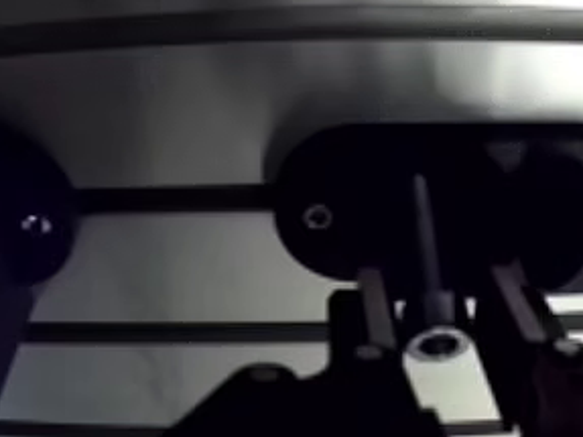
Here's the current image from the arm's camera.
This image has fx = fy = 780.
Find the distance between the spot at (x=271, y=318) and the camera. (Unit: cm) Just the number. Answer: 23.9
At what distance from the camera does the black oval holder @ (x=559, y=208) appear? (Unit: cm) Just the number. Answer: 18.9
Which one is less deep in the scene, the spot at (x=108, y=379) or the small screw @ (x=29, y=222)? Answer: small screw @ (x=29, y=222)
How far away from the viewer does the spot at (x=279, y=358) sit? (Unit: cm) Just the number. Answer: 24.9
How far does the camera sit from the spot at (x=395, y=23)? (Unit: cm) Just the number. Answer: 19.1
Would you say the spot at (x=265, y=114) or the spot at (x=128, y=289) is farther from the camera? Answer: spot at (x=128, y=289)
